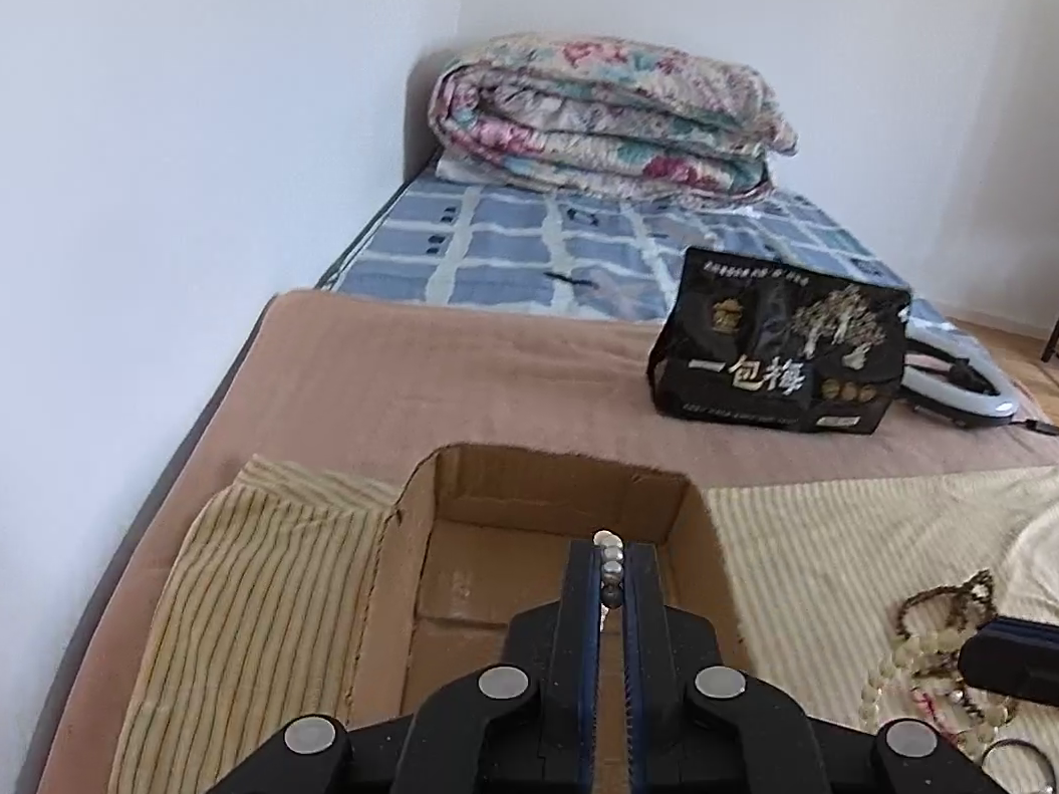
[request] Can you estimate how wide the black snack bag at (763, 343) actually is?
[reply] That'd be about 14.5cm.
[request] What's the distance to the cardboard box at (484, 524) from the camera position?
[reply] 38.3cm, roughly.
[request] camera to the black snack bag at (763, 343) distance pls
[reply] Looks like 52.9cm.
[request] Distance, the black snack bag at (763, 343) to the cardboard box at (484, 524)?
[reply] About 28.9cm.
